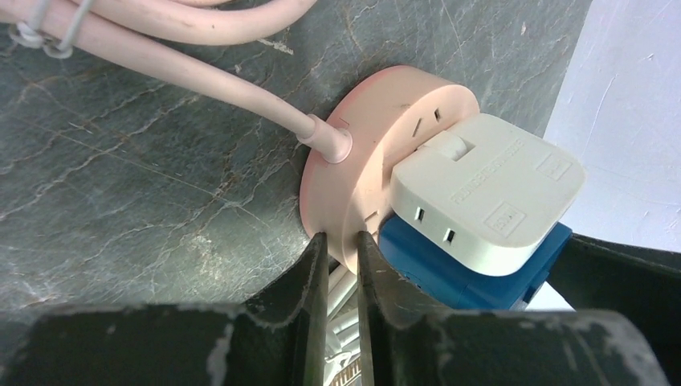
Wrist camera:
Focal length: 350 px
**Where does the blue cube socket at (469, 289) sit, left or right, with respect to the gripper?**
Right

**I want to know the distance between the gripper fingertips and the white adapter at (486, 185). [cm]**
6.2 centimeters

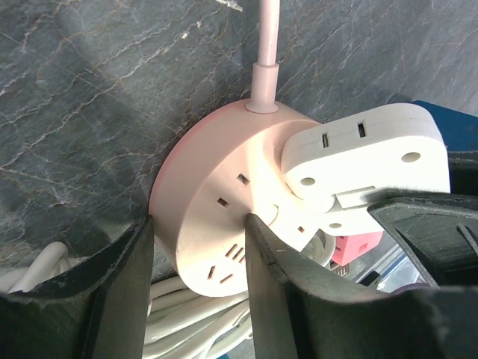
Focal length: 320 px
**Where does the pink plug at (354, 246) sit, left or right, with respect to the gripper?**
Right

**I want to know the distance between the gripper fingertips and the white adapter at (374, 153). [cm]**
7.8 centimeters

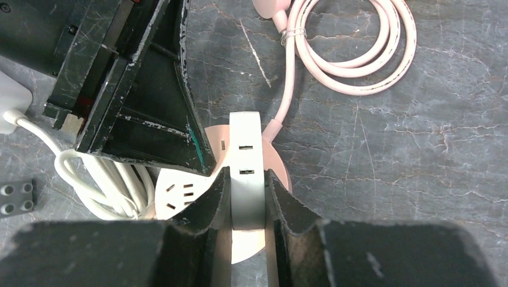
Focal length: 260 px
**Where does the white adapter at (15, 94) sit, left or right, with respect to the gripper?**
Left

